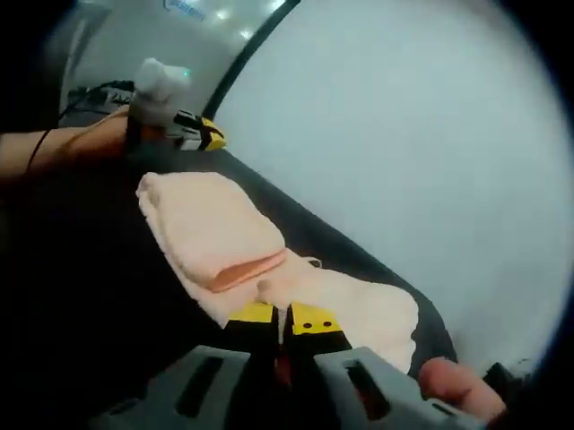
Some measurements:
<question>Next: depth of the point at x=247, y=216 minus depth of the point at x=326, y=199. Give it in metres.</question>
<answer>Just about -0.378 metres.</answer>
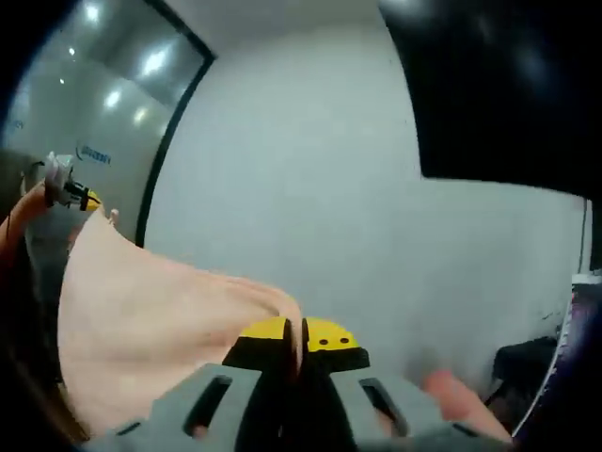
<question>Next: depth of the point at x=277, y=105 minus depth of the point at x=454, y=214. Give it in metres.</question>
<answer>Just about 0.244 metres.</answer>
